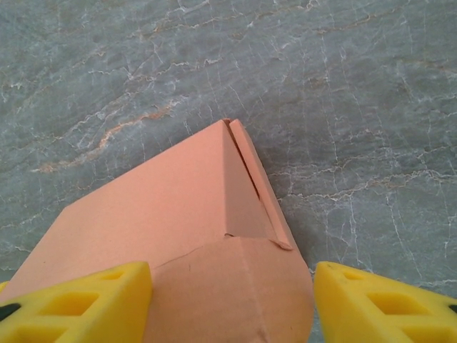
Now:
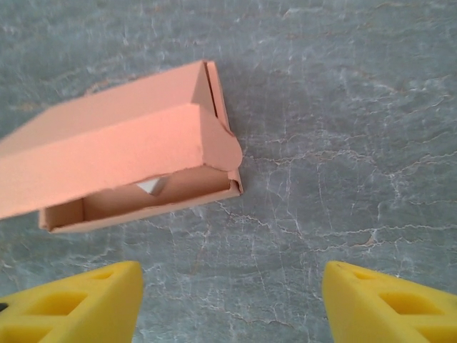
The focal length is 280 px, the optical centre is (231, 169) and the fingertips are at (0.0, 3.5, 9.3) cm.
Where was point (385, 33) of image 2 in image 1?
[450, 1]
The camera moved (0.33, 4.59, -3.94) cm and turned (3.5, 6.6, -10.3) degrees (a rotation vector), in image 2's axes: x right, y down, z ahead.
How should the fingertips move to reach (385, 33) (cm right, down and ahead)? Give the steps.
Same point in image 1: (450, 1)
Lens distortion: small
Without the rotation = (450, 1) rotated by (-3.5, -6.6, 10.3) degrees = (419, 70)
Disparity in y = 70 − 33 = 37 px
Pixels from centre = 70 − 169 = -99 px
Depth = (focal length × move down − pixels from centre × move ahead) ÷ disparity = (280 × 4.59 − (-99) × (-3.94)) ÷ 37 = (1285.2 − 390.06) ÷ 37 = 895.14 ÷ 37 = 24.2 cm
Right of the camera ≈ 13.4 cm
Down from the camera ≈ -11.9 cm
From the fingertips = (right, down, depth) − fingertips = (13.4, -11.9, 24.2) − (0.0, 3.5, 9.3) = (13.4, -15.4, 14.9) cm
Between the fingers? no
